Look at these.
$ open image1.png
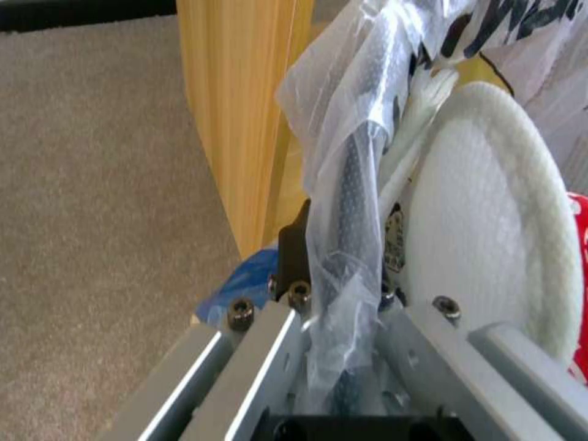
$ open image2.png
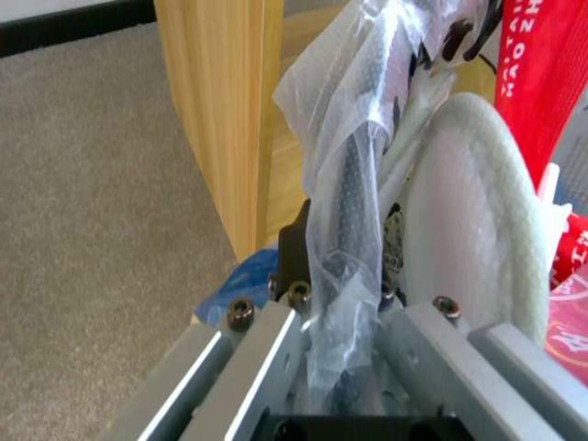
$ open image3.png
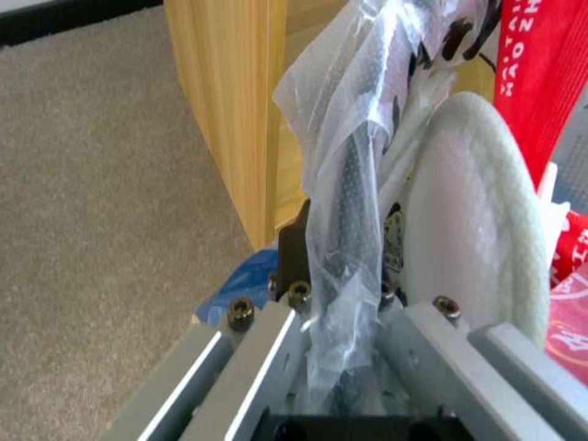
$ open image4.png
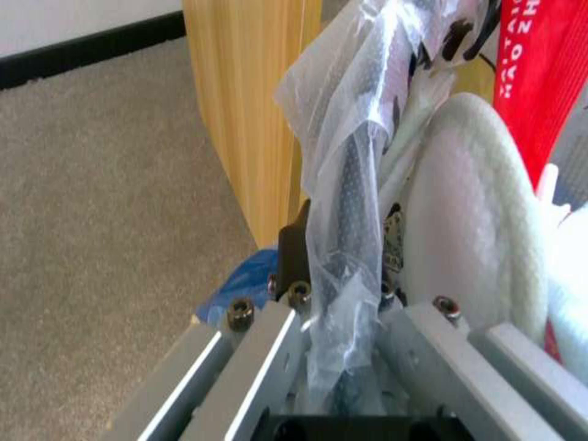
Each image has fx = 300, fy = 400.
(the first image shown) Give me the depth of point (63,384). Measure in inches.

~16 inches

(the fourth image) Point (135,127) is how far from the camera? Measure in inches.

~26 inches

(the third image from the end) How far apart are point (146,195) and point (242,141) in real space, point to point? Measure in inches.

~12 inches

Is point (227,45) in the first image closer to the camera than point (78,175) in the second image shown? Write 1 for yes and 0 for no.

1

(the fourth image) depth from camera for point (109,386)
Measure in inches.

~17 inches

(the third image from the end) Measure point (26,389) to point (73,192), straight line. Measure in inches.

~10 inches

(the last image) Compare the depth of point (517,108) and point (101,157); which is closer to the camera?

point (517,108)

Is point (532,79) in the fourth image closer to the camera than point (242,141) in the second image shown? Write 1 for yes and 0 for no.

1

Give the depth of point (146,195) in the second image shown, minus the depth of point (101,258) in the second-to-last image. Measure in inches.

3 inches

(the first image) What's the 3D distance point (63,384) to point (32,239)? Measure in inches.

~8 inches

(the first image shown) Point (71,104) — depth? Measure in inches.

~24 inches

